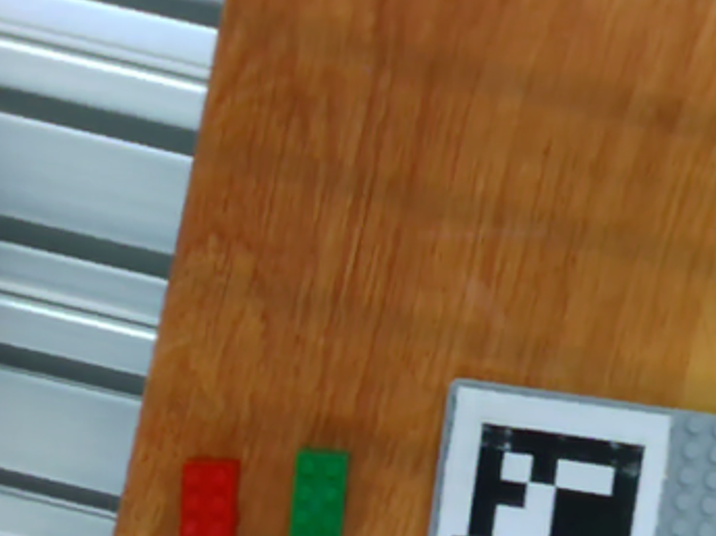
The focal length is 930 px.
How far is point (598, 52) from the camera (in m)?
0.283
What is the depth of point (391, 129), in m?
0.289
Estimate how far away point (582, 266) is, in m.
0.288
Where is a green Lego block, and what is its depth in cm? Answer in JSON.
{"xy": [322, 466], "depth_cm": 28.9}
